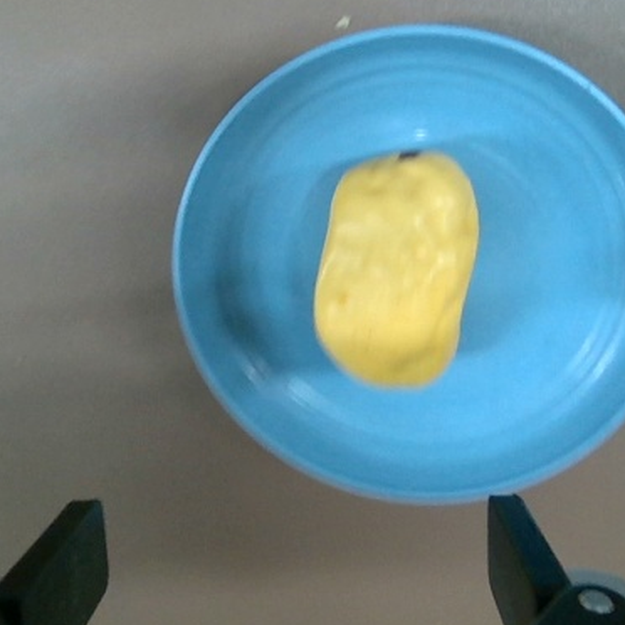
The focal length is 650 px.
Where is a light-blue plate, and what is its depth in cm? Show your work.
Position in the image: (577, 286)
Edge pixels: (427, 26), (427, 501)
Size in pixels = 501 - 26 = 475 px
Physical size ~ 19.7 cm
Depth = focal length * physical size / size in pixels = 650 * 19.7 / 475 = 27.0 cm
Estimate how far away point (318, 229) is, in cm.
26.8
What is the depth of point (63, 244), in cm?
30.0
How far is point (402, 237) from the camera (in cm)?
22.4
